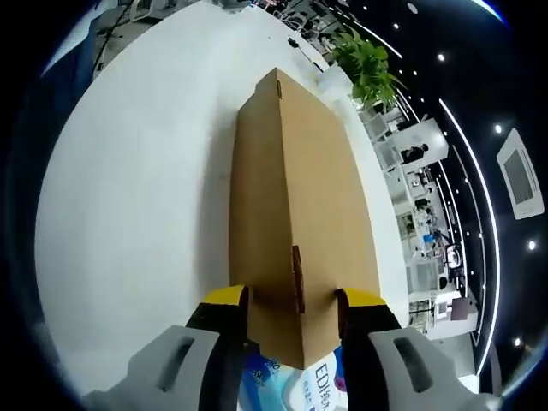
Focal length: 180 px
**Which of the surface at (384, 248) and the surface at (178, 275) is the camera farther from?**
the surface at (384, 248)

**Which of the surface at (271, 149) and the surface at (314, 322) is the camera farther from?**
the surface at (271, 149)

**Which of the surface at (149, 229) and the surface at (168, 133) is the camera farther from?**
the surface at (168, 133)

**How far does the surface at (207, 282) lie from the point of view of this shot (cm)?**
14.2 centimetres

